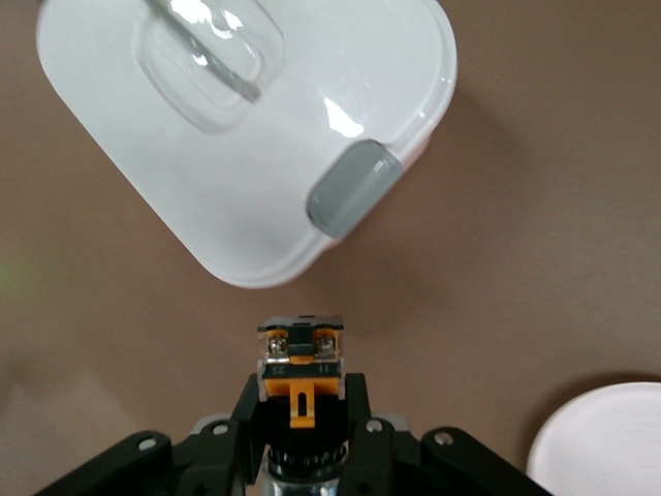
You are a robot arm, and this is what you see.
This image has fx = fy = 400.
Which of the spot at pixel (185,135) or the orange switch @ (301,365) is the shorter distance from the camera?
Pretty sure it's the orange switch @ (301,365).

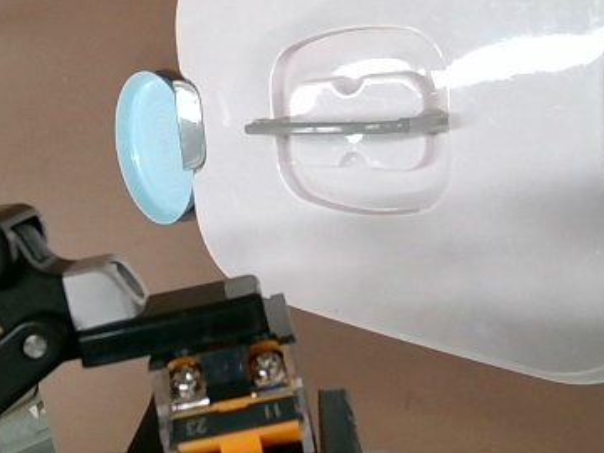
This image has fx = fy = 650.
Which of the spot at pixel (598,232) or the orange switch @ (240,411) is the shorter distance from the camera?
Pretty sure it's the orange switch @ (240,411).

